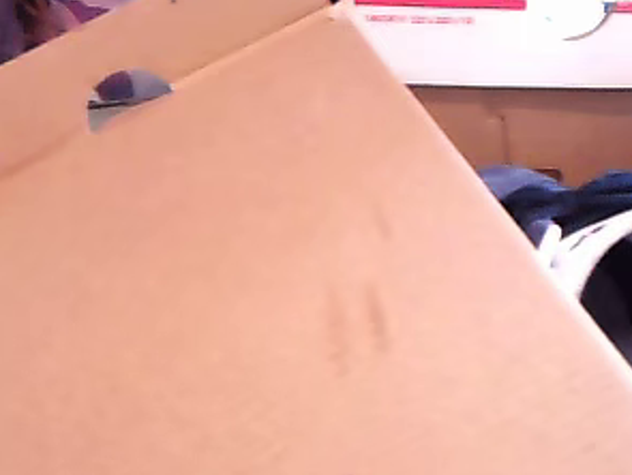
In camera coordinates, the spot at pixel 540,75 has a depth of 0.444 meters.
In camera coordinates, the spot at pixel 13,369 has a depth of 0.277 meters.
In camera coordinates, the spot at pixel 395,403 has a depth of 0.203 meters.
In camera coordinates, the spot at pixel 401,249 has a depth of 0.244 meters.
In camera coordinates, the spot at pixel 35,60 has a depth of 0.406 meters.
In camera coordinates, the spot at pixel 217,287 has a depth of 0.266 meters.
